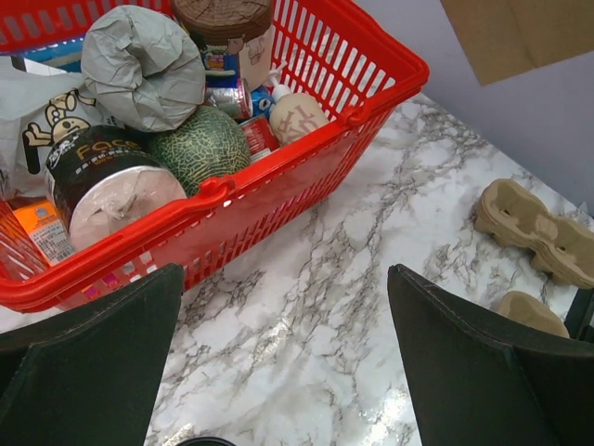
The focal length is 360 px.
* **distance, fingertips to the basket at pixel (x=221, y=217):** 19.2 cm
